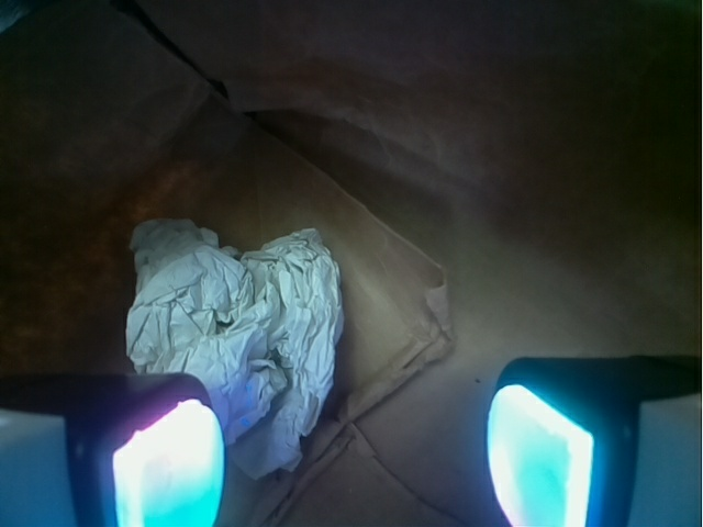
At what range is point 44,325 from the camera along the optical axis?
11.7cm

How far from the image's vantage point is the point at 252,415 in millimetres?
85

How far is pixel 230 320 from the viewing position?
3.36 inches

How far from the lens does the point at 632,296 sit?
90mm

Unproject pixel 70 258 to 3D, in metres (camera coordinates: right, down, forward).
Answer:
(-0.087, -0.003, 0.114)

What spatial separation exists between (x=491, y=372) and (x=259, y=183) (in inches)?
3.62

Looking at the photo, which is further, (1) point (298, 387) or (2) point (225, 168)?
(2) point (225, 168)

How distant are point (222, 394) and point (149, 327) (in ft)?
0.076

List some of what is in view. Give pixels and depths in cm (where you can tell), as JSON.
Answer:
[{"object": "brown paper bag", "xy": [460, 251]}, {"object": "white paper", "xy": [237, 329], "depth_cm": 8.4}]

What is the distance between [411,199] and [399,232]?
10 mm

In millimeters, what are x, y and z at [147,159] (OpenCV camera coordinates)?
(-58, -34, 110)

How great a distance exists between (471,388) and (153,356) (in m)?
0.084

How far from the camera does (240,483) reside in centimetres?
10.8

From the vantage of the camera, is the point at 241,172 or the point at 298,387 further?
the point at 241,172

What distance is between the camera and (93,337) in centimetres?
12.4

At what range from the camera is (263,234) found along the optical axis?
0.387 feet

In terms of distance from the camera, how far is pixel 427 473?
0.100 metres
